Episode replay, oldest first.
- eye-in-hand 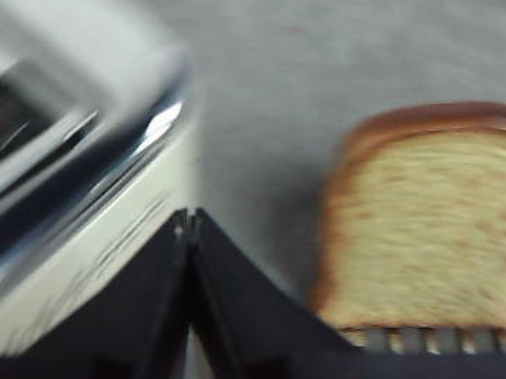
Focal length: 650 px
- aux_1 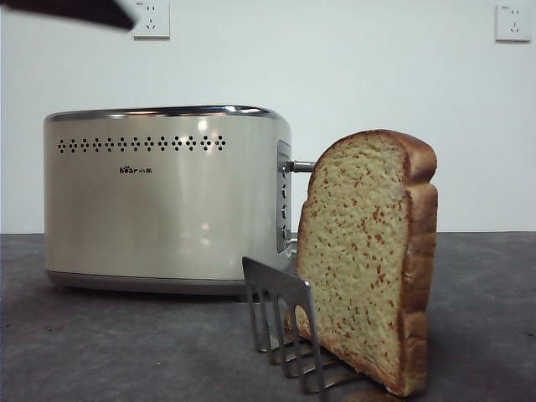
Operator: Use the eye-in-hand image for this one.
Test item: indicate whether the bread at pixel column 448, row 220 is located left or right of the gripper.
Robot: Right
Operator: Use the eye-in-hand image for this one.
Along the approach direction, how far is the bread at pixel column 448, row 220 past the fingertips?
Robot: 15.1 cm
